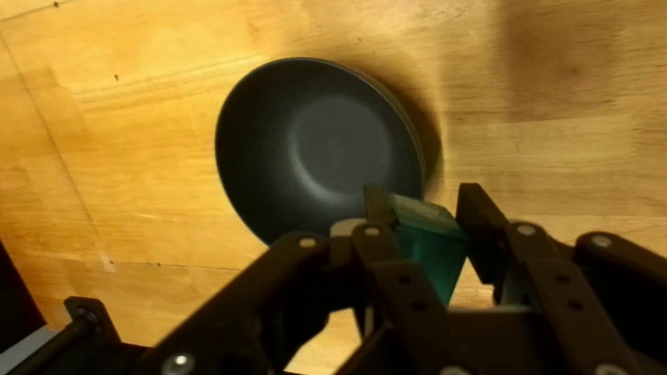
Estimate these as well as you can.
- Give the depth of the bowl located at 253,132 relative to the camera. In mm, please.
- approx. 384 millimeters
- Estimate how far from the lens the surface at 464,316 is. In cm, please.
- approx. 9.2 centimeters
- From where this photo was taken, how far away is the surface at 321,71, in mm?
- approx. 337 millimeters
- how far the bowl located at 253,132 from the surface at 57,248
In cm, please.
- approx. 44.8 centimeters
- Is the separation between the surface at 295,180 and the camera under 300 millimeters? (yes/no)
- no
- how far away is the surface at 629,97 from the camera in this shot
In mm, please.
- approx. 288 millimeters
